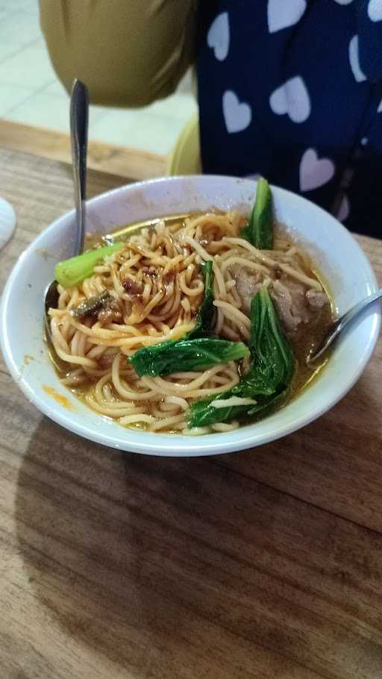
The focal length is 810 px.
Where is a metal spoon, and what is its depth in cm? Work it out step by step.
Position in the image: (78, 185)
Endpoints: (51, 351), (85, 86)
Size in the image = sqrt((85 - 51)^2 + (351 - 86)^2) = 267 px
Real size: about 15.2 cm
Depth = focal length * real size / size in the image = 810 * 15.2 / 267 = 46.1 cm
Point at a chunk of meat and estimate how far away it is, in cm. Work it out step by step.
Position in the image: (290, 304)
Endpoints: (283, 280), (296, 329)
Size in the image = sqrt((296 - 283)^2 + (329 - 280)^2) = 51 px
Real size: about 2.7 cm
Depth = focal length * real size / size in the image = 810 * 2.7 / 51 = 42.9 cm
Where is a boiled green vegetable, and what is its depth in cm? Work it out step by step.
Position in the image: (258, 375)
Endpoints: (224, 421), (279, 323)
Size in the image = sqrt((279 - 224)^2 + (421 - 323)^2) = 112 px
Real size: about 5.5 cm
Depth = focal length * real size / size in the image = 810 * 5.5 / 112 = 39.8 cm
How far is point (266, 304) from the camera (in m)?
0.423
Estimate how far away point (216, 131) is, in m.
0.600
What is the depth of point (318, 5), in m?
0.497
